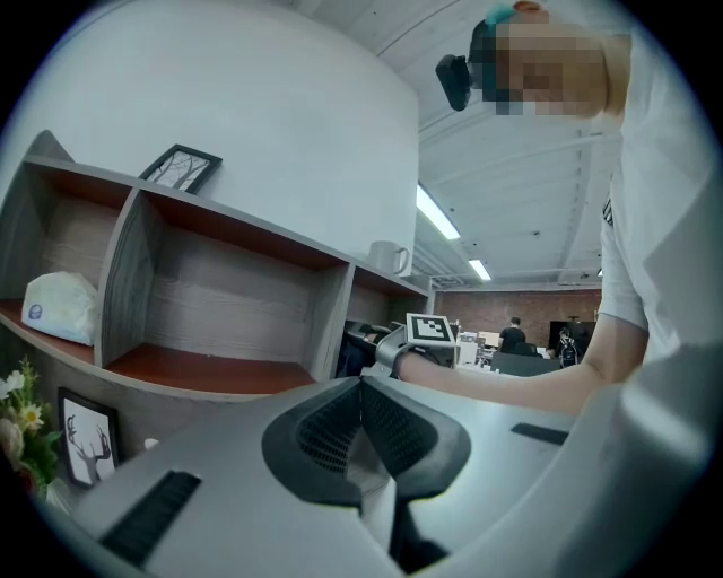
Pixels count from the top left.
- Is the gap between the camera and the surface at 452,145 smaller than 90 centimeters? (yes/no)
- no
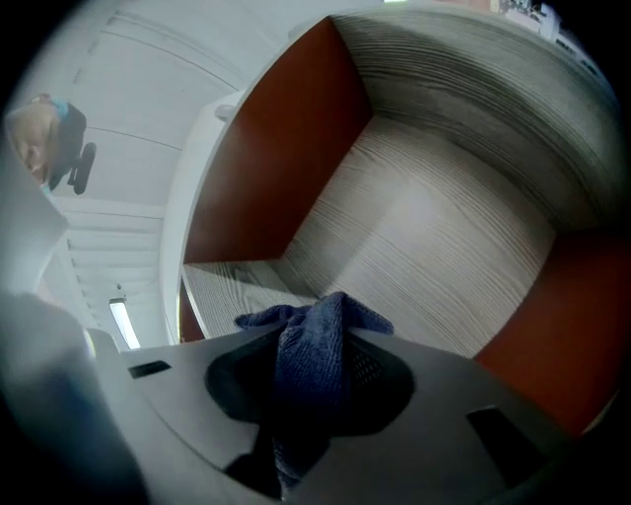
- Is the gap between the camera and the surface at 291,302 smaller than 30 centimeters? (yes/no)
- yes
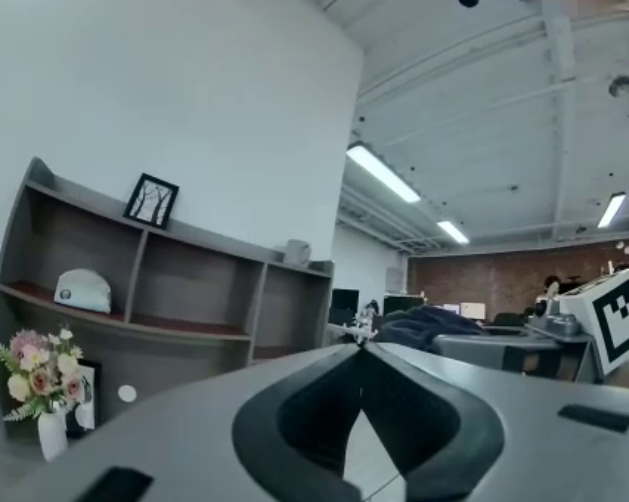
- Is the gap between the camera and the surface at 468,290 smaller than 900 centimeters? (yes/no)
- yes
